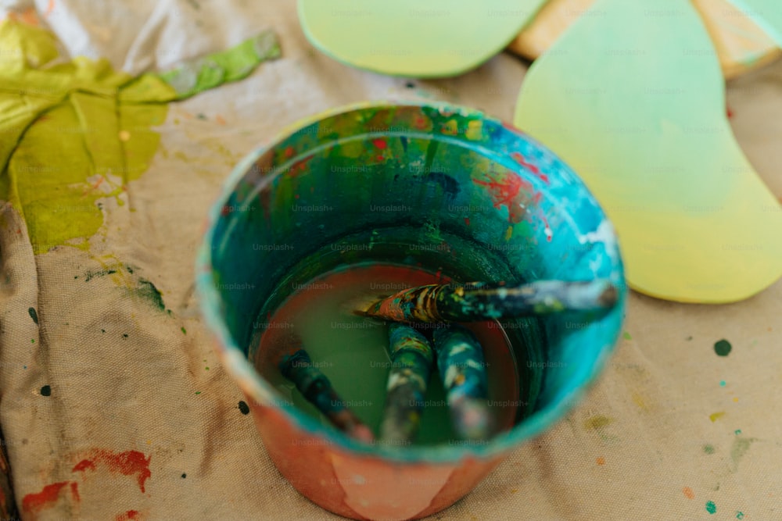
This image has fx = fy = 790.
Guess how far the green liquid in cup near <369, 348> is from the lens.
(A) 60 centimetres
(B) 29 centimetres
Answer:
B
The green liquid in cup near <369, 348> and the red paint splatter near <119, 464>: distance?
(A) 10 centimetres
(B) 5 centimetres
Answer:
A
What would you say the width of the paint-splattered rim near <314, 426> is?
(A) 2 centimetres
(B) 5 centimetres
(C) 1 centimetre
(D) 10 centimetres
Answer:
D
